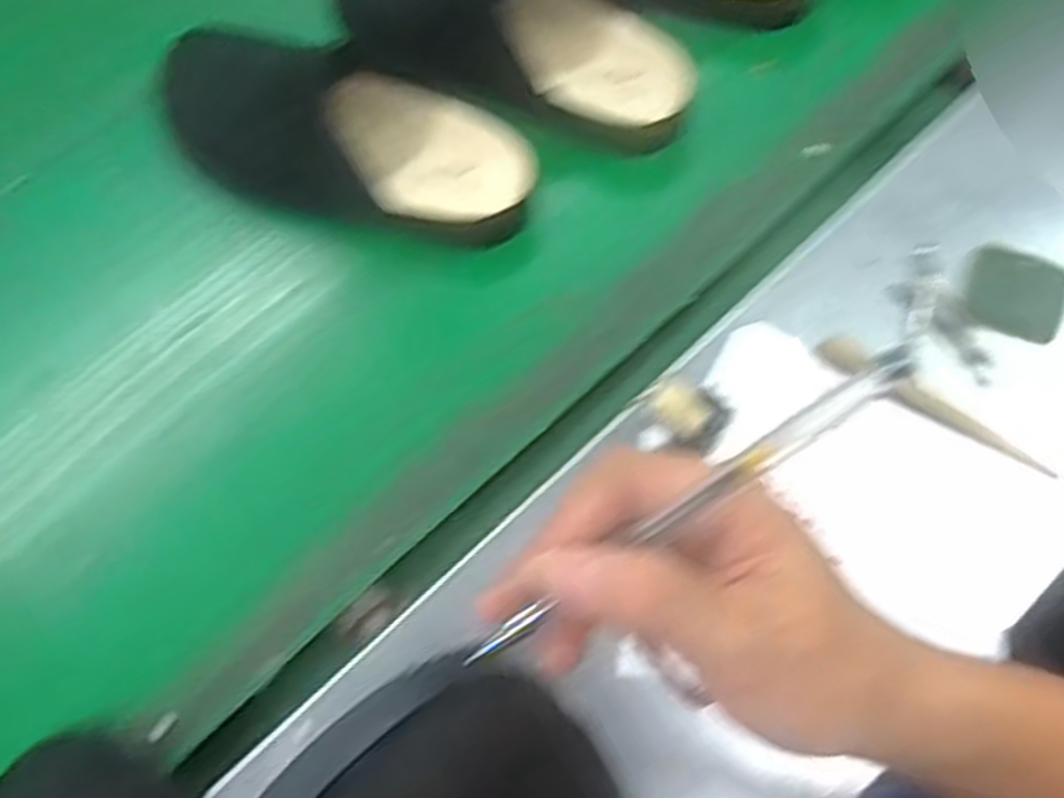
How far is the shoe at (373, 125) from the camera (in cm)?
66.7
